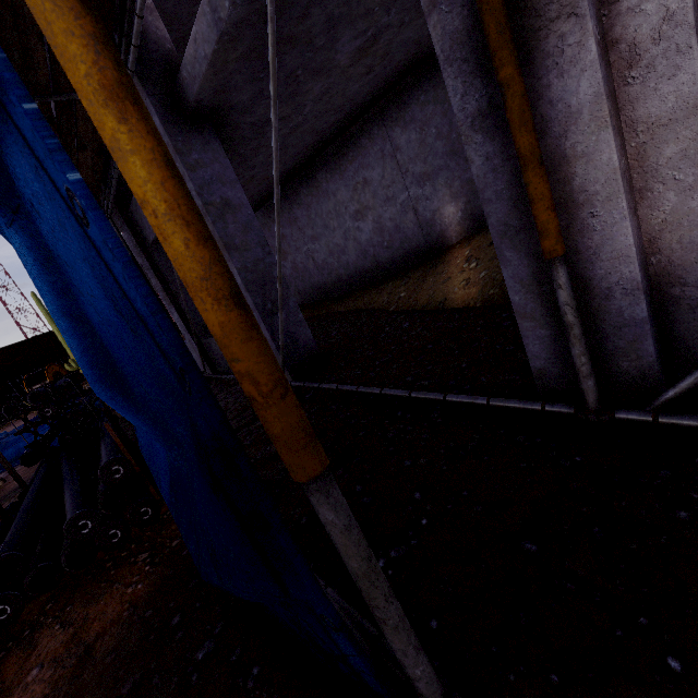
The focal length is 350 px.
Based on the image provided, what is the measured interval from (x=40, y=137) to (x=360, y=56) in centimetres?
532

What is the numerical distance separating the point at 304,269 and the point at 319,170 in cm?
313

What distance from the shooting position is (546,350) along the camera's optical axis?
2047mm

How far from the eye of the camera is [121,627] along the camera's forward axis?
1.98 meters

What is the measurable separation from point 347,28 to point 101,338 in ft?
14.5

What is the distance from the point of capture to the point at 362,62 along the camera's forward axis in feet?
15.6

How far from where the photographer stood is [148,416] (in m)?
1.61

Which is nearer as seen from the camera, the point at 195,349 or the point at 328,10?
the point at 328,10

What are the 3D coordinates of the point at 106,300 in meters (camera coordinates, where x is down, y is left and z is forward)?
(-0.13, 0.64, 0.92)

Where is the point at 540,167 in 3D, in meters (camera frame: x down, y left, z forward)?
(-0.77, -0.81, 1.48)

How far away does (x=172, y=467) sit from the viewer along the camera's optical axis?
7.45 ft

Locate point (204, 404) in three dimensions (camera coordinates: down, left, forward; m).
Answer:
(0.12, 0.31, 0.74)

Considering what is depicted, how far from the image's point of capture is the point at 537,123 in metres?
1.56

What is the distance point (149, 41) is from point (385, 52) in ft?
9.63

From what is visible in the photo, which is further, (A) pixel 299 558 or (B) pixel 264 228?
(B) pixel 264 228

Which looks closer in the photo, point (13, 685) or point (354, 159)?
point (13, 685)

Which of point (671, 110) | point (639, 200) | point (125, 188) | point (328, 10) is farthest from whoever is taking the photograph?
point (125, 188)

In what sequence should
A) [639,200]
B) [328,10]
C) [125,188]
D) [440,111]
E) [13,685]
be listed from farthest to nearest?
[125,188] > [440,111] > [328,10] > [13,685] > [639,200]

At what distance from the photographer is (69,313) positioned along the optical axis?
132 cm

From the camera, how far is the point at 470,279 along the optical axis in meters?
5.07

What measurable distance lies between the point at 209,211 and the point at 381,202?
14.0ft

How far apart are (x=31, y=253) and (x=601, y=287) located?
2330 mm

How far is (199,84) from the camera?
369 centimetres
